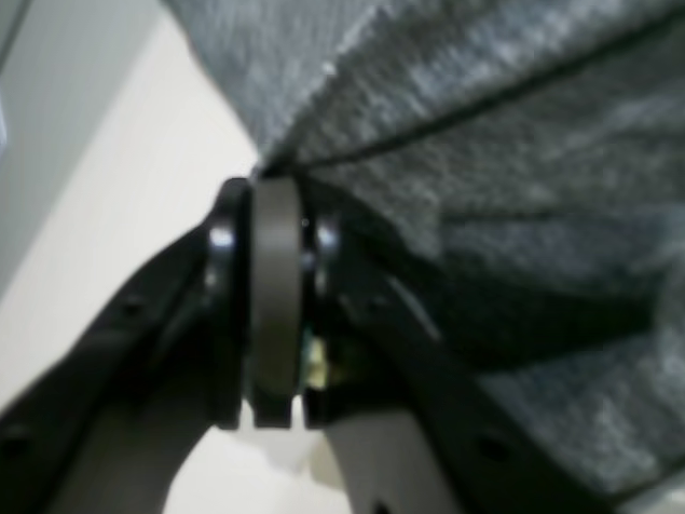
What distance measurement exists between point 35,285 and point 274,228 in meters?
0.33

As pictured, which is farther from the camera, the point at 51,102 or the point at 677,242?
the point at 51,102

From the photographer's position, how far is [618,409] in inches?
5.74

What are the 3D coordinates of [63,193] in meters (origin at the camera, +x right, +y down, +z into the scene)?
(-0.176, -0.040, 0.350)

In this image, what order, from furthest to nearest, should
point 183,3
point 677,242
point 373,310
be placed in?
point 183,3 → point 677,242 → point 373,310

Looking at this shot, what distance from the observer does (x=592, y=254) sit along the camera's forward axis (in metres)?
0.15

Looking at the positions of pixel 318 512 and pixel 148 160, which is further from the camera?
pixel 148 160

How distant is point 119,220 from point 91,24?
0.14 m

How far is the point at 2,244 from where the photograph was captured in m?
0.41

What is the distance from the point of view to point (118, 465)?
2.77 inches

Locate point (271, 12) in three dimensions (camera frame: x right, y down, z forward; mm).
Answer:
(-30, -101, 240)

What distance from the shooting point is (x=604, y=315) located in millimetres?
145

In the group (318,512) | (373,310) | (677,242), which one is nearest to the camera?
(373,310)

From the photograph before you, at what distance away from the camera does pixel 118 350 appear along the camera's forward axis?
0.07m

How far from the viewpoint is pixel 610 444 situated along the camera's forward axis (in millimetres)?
146

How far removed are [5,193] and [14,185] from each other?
0.01 metres

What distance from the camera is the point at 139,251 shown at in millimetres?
289

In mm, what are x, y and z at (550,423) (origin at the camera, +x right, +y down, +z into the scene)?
(50, 40, 149)

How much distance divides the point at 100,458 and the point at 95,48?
1.118ft

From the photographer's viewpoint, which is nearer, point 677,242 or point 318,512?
point 677,242

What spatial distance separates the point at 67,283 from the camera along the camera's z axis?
0.34 m

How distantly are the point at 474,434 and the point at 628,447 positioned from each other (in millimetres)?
96

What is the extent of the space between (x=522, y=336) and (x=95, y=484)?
0.11 m
